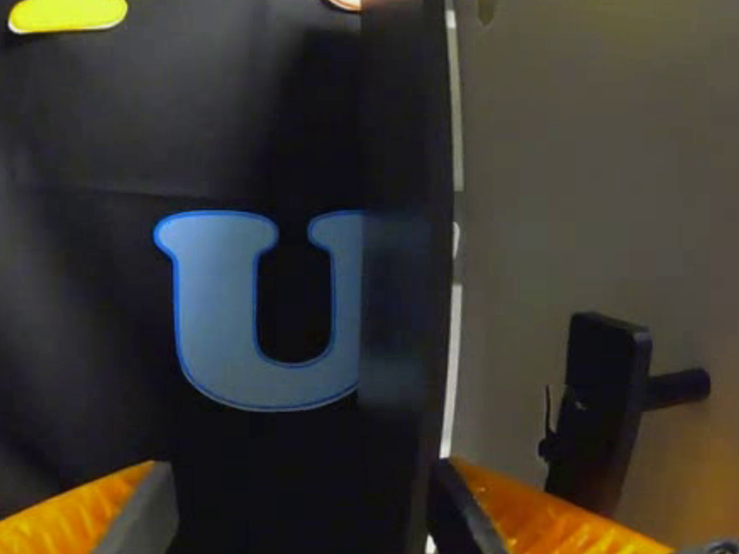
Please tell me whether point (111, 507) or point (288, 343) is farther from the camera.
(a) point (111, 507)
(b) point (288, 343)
b
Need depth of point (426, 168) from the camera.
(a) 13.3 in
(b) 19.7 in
a
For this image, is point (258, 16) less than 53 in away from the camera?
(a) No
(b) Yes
b
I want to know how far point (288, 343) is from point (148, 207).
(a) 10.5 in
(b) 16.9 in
a
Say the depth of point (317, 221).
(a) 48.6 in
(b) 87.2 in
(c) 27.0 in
c
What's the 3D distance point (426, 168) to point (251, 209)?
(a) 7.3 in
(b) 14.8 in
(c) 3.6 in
b
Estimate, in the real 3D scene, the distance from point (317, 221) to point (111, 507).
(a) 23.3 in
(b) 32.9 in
a
